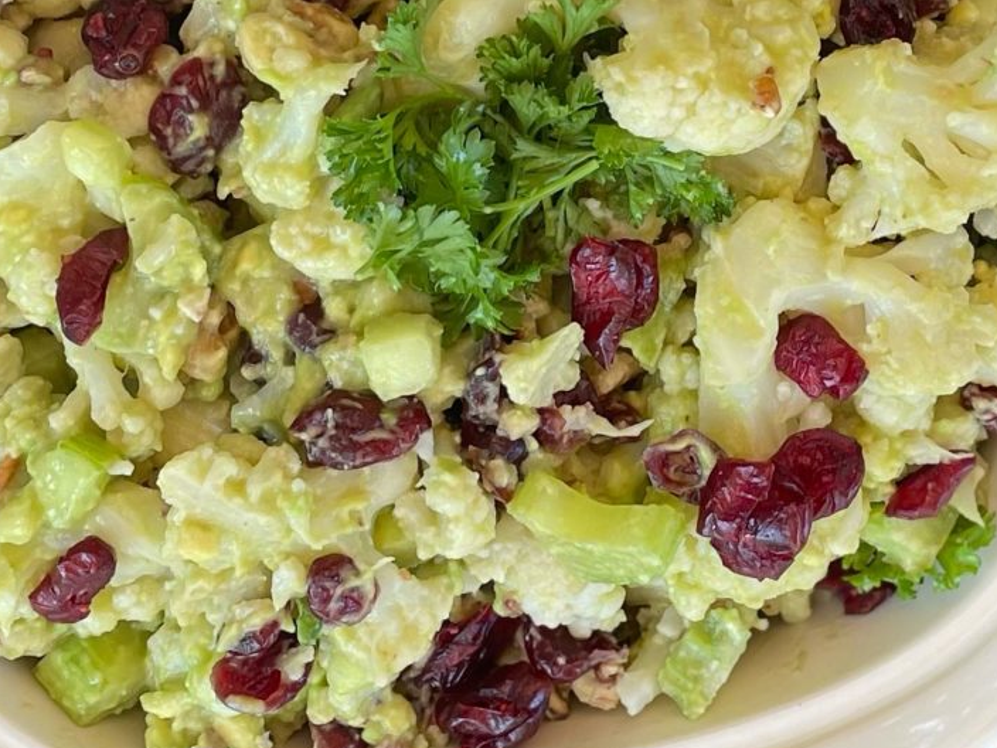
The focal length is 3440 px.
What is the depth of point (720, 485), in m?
0.445
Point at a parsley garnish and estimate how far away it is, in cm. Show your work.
Pixel: (499, 163)
Endpoints: (325, 167), (698, 156)
Span in pixels = sqrt((698 - 325)**2 + (167 - 156)**2) = 373 px
Real span ~ 4.8 cm
Distance = focal length * real span / span in pixels = 3440 * 4.8 / 373 = 44.3 cm
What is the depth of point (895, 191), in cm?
44.6
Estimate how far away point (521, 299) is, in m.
0.448
